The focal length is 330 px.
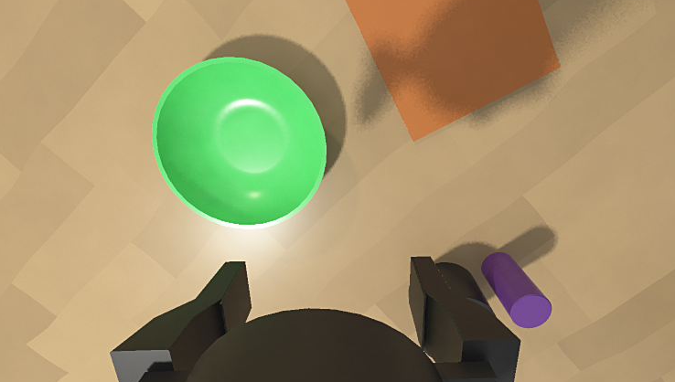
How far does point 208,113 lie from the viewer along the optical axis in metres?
0.235

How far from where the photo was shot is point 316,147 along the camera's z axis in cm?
22.3

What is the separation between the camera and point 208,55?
0.750ft

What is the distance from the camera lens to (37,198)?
0.272 meters

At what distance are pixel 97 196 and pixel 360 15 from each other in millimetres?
240

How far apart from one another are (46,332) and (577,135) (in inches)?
18.57

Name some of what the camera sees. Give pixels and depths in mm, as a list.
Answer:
- cylinder (516, 291): 217 mm
- bowl (239, 143): 243 mm
- tile (451, 36): 212 mm

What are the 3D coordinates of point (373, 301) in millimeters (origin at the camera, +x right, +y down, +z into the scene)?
(31, 94, 284)

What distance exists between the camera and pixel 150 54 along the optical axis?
0.758 ft

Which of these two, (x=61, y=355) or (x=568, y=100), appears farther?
(x=61, y=355)

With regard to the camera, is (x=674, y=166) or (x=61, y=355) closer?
(x=674, y=166)

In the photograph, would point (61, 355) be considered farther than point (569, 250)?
Yes

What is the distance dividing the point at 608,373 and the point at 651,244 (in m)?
0.131

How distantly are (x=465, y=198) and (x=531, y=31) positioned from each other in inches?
4.80

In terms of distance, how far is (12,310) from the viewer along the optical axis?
0.308 meters

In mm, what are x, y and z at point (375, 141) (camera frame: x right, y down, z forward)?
(28, -36, 240)

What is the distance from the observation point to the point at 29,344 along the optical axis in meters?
0.320

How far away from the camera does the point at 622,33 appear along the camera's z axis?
20.6cm
